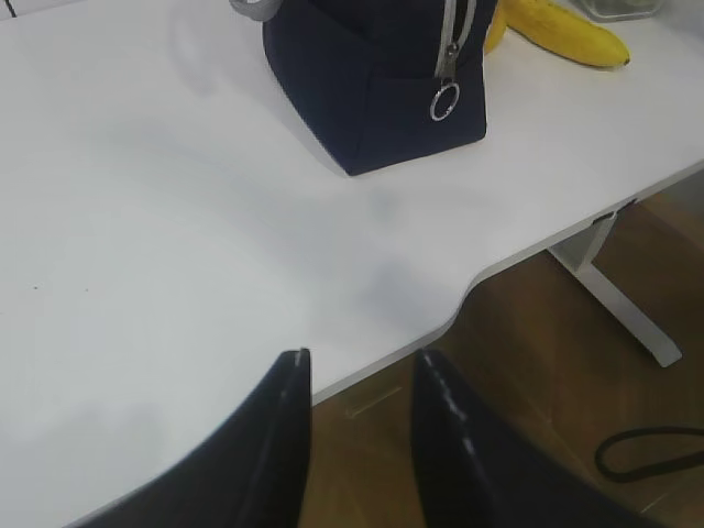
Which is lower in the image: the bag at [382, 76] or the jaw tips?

the jaw tips

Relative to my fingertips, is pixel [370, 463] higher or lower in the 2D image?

lower

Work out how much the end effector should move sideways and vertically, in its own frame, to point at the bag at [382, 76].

1.7 cm right, 4.7 cm up

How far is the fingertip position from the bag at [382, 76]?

31.0 cm

